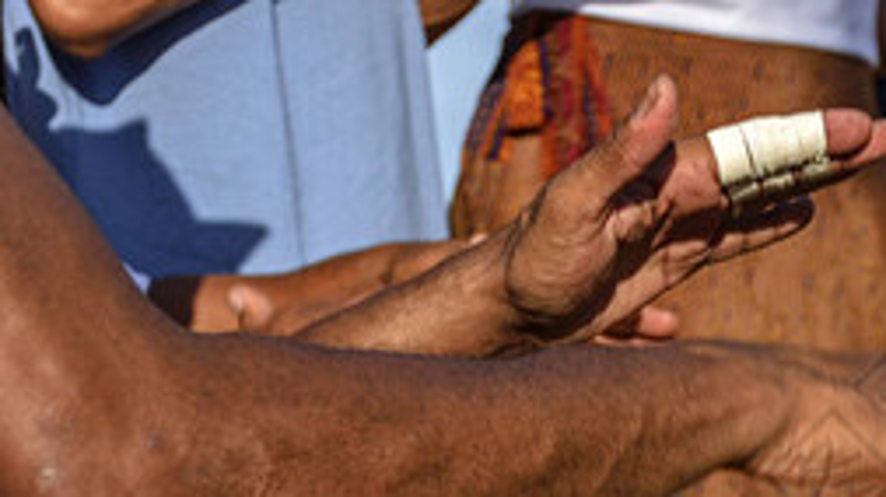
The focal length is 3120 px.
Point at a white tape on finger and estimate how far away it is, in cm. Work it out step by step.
Position in the image: (768, 155)
Edges: (719, 166), (824, 141)
Span in pixels = √((824 - 719)² + (166 - 141)²) = 108 px
Physical span ≈ 4.3 cm
Distance = focal length × physical span / span in pixels = 3120 × 4.3 / 108 = 124.2 cm
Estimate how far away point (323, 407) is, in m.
1.043
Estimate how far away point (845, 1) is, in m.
1.724
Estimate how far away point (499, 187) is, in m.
1.764
